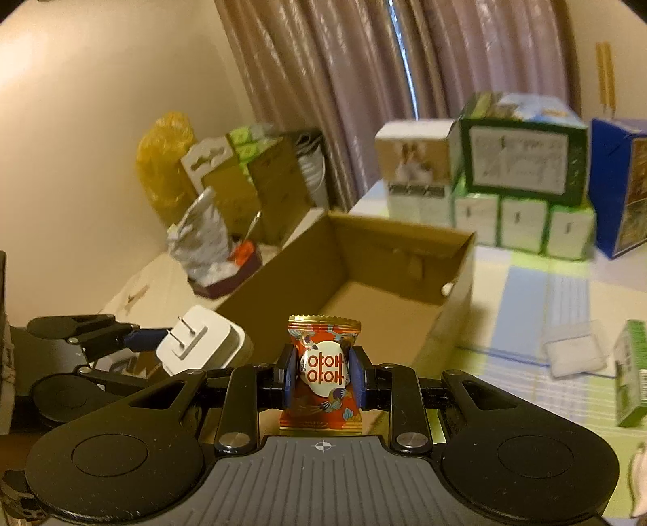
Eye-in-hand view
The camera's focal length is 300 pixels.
camera depth of the surface at (143, 263): 1489 millimeters
the adapter located at (200, 344) depth estimate: 200 millimeters
the adapter located at (200, 344) → the surface at (449, 302) length: 206 millimeters
camera-nearest of the surface at (518, 208) and the surface at (288, 30): the surface at (518, 208)
